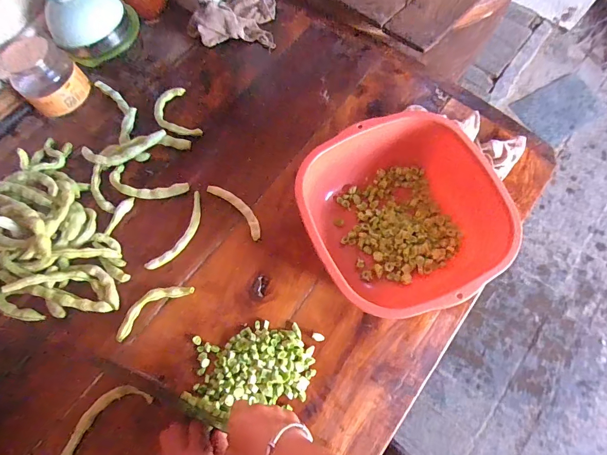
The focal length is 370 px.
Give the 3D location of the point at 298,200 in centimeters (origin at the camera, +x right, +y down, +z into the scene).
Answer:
(-0.7, -3.5, 48.6)

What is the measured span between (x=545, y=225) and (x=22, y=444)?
156.3 centimetres

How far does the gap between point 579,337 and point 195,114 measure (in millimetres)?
1387

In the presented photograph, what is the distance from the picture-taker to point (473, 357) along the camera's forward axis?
3.936 feet

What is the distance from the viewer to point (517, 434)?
1.136m

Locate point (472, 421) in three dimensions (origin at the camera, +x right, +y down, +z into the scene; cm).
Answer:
(53.0, 60.6, 114.4)

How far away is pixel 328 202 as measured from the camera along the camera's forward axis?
0.581 metres

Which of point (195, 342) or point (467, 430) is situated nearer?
point (195, 342)

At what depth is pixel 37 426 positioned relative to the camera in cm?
50.3

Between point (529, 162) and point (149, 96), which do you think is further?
point (149, 96)

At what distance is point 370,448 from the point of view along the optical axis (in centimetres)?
48.3

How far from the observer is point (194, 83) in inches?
26.89

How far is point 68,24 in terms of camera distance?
0.611m

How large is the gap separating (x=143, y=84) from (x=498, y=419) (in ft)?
4.432

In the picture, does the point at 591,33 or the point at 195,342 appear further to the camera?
the point at 591,33

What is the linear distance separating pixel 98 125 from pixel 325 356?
606 mm

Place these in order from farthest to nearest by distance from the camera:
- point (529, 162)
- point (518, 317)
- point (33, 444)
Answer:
point (518, 317), point (529, 162), point (33, 444)

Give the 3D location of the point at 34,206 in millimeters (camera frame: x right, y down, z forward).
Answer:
(-433, -34, 590)

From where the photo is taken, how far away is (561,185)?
141.4cm

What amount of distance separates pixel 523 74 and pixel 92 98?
5.423 feet

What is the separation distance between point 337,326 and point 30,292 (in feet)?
1.492

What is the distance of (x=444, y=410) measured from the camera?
114.9 centimetres

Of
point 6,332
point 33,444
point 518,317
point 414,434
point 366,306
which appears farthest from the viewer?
point 518,317
